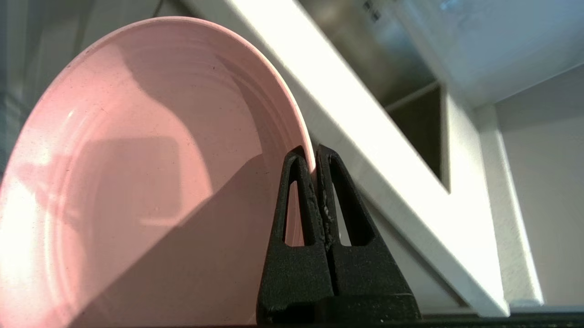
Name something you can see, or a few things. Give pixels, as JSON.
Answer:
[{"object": "pink plate", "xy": [137, 173]}]

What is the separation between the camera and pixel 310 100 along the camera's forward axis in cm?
31.9

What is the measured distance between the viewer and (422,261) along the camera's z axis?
421 millimetres
